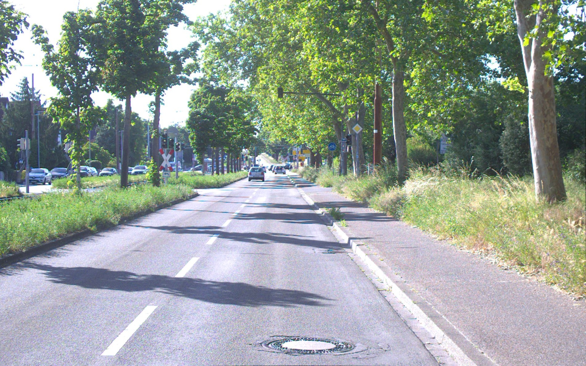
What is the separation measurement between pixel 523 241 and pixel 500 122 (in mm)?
35124

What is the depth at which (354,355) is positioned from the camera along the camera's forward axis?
845 cm

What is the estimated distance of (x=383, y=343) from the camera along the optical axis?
9212 mm

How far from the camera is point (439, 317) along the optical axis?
10164mm

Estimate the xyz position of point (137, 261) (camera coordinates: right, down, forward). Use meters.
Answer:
(-2.39, 1.27, 16.28)

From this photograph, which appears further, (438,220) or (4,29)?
(438,220)

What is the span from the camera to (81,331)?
378 inches

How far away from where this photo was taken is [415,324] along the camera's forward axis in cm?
1035

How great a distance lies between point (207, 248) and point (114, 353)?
10741mm

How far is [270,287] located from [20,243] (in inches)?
210

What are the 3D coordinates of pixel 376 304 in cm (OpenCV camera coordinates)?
(96, 140, 1174)

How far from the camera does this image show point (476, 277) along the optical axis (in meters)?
13.5

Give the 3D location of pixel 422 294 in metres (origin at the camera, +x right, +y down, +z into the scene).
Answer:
(1.50, 1.31, 11.98)

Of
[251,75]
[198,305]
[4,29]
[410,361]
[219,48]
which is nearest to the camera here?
[410,361]

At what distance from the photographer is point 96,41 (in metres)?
28.4

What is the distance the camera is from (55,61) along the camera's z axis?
2834 cm

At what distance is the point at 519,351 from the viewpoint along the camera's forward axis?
27.2ft

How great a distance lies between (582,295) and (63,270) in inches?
294

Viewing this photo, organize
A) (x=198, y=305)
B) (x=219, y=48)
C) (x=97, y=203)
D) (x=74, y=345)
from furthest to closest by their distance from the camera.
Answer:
(x=219, y=48) > (x=97, y=203) > (x=198, y=305) > (x=74, y=345)

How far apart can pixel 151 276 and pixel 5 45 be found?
603 centimetres

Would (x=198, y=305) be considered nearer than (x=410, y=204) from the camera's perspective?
Yes

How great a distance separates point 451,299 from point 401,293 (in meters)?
1.27
